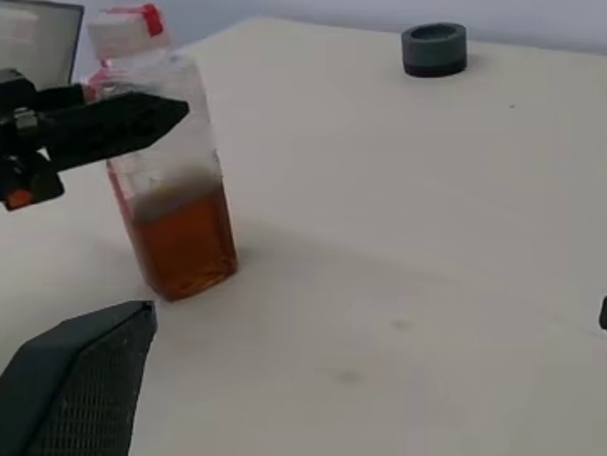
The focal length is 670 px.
what depth is the spot at 503,287 at
A rough figure will do. Answer in a sentence.
=> Judging by eye, the spot at 503,287 is 349 millimetres from the camera.
what depth is the spot at 7,130 at
A rough figure will do. Answer in a sentence.
=> Judging by eye, the spot at 7,130 is 301 millimetres from the camera.
what depth is the spot at 122,451 at
A rough figure will do. Answer in a sentence.
=> Judging by eye, the spot at 122,451 is 85 millimetres from the camera.
what depth is the spot at 236,306 at
A rough figure will do. Answer in a sentence.
=> Judging by eye, the spot at 236,306 is 374 millimetres from the camera.
what depth is the spot at 427,39 at
A rough figure will do. Answer in a sentence.
=> Judging by eye, the spot at 427,39 is 627 millimetres from the camera.
what depth is the spot at 442,56 at
A rough figure will do. Answer in a sentence.
=> Judging by eye, the spot at 442,56 is 626 millimetres from the camera.
distance camera the spot at 169,124
A rough figure will do. Answer in a sentence.
=> The z-distance from the camera to the spot at 169,124 is 334 millimetres.
